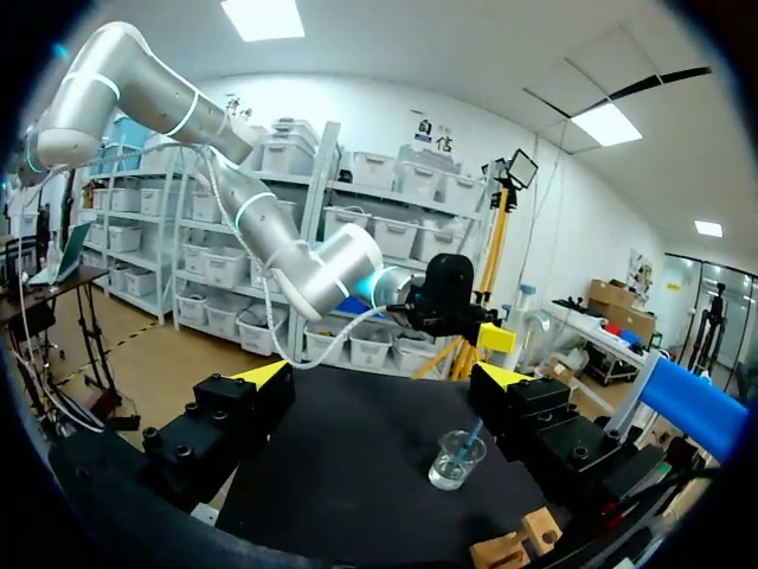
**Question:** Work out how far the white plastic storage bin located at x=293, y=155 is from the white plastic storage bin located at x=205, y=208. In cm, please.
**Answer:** 82.6 centimetres

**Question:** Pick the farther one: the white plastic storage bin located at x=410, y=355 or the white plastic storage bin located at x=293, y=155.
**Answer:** the white plastic storage bin located at x=410, y=355

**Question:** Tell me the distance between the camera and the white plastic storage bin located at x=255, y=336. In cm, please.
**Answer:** 153.6 centimetres

